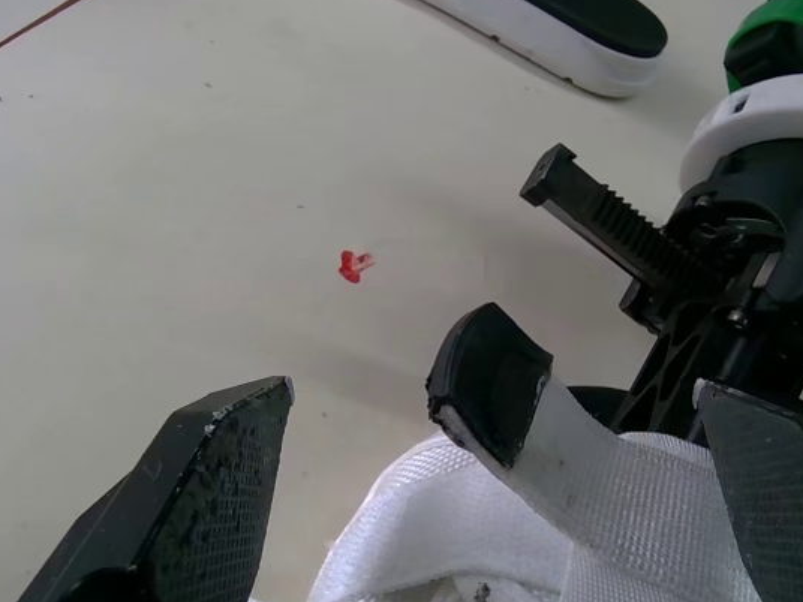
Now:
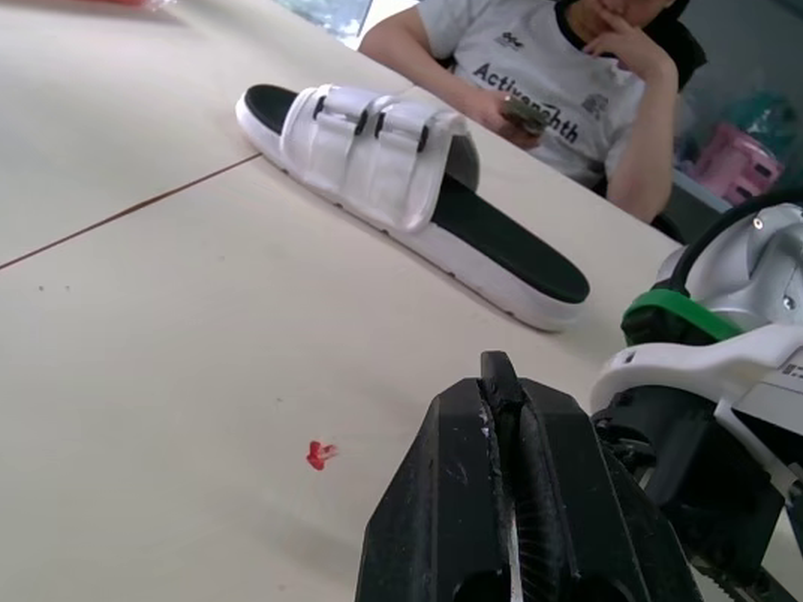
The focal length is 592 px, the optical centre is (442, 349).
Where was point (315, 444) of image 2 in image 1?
[347, 254]
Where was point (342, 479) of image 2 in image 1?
[381, 293]
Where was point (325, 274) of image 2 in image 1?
[338, 53]
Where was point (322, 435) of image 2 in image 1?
[355, 244]
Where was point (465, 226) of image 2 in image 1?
out of view
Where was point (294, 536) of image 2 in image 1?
[332, 363]
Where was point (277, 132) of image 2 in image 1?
out of view
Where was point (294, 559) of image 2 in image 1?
[335, 387]
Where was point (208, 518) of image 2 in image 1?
[231, 351]
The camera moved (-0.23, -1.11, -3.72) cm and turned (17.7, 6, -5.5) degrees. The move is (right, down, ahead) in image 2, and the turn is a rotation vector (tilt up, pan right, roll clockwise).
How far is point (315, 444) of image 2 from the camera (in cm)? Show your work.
Same point in image 1: (347, 254)
Lens distortion: small
With the camera's turn undone = (347, 254) rotated by (-17.7, -6, 5.5) degrees = (283, 426)
Parallax in x = 283 - 315 = -32 px
Pixels from centre = 283 - 442 = -159 px
Depth = (focal length * move right - pixels from centre * move ahead) / parallax = (592 * (-0.23) - (-159) * (-3.72)) / (-32) = (-136.16 - 591.48) / (-32) = -727.64 / (-32) = 22.7 cm
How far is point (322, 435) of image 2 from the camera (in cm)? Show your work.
Same point in image 1: (355, 244)
Lens distortion: small
With the camera's turn undone = (355, 244) rotated by (-17.7, -6, 5.5) degrees = (293, 417)
Parallax in x = 293 - 322 = -29 px
Pixels from centre = 293 - 442 = -149 px
Depth = (focal length * move right - pixels from centre * move ahead) / parallax = (592 * (-0.23) - (-149) * (-3.72)) / (-29) = (-136.16 - 554.28) / (-29) = -690.44 / (-29) = 23.8 cm
